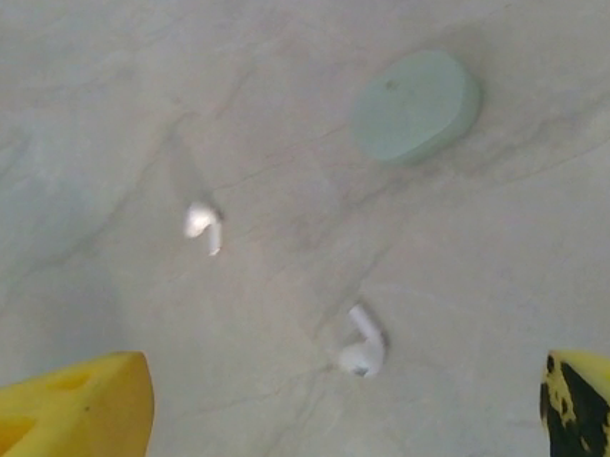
Determine the axial distance between the fingertips and the green case seen at x=417, y=104.
Answer: 0.159 metres
Sideways move to line up with the green case seen at x=417, y=104, please.
Answer: right: 0.033 metres
